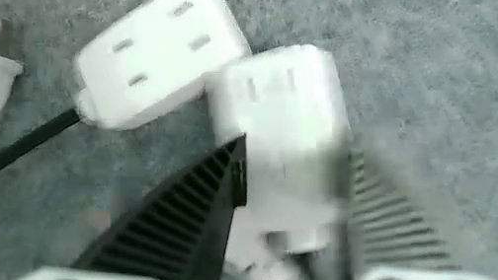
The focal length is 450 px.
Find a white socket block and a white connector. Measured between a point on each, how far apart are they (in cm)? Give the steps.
White socket block: at (279, 97), depth ≈ 12.0 cm
White connector: at (144, 67), depth ≈ 12.3 cm
Difference in the image plane ≈ 3.8 cm
Depth difference = 12.3 − 12.0 = 0.3 cm
Straight-line distance = √(difference in the image plane² + depth difference²) = √(3.8² + 0.3²) = 3.8 cm
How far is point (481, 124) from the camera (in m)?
0.120
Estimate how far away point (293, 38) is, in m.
0.130
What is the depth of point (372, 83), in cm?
12.5
